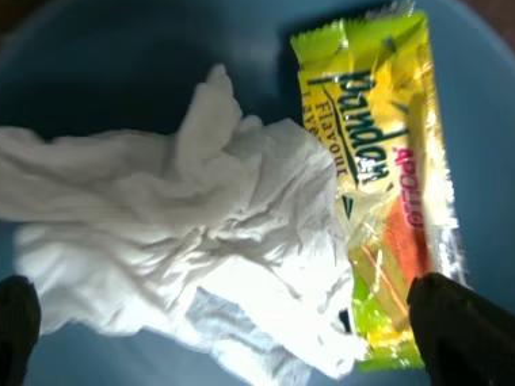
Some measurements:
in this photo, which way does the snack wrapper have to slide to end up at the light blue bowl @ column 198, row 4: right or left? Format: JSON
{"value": "left"}
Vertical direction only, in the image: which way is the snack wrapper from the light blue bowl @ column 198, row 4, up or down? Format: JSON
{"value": "down"}
